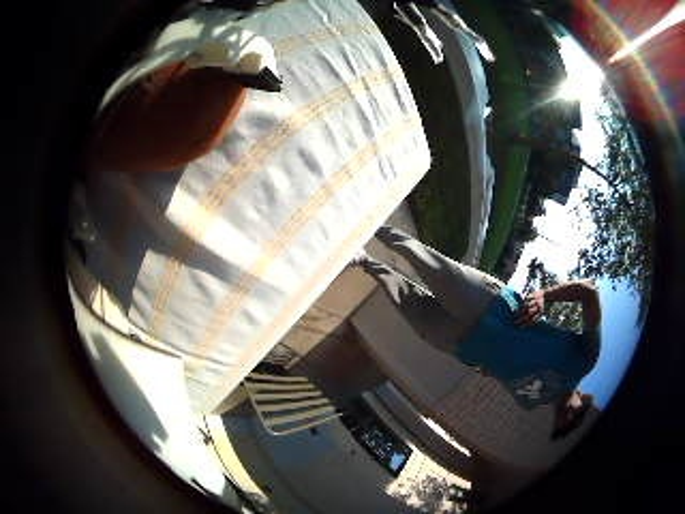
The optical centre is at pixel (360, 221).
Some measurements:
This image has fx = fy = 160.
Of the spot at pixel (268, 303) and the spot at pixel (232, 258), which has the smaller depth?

the spot at pixel (232, 258)

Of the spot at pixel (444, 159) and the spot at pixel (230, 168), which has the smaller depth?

the spot at pixel (230, 168)

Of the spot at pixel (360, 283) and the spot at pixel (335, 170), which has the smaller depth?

the spot at pixel (335, 170)

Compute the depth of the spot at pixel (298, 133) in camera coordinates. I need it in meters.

roughly 0.111m

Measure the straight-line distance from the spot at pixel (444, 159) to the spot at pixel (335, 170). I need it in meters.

roughly 1.821m

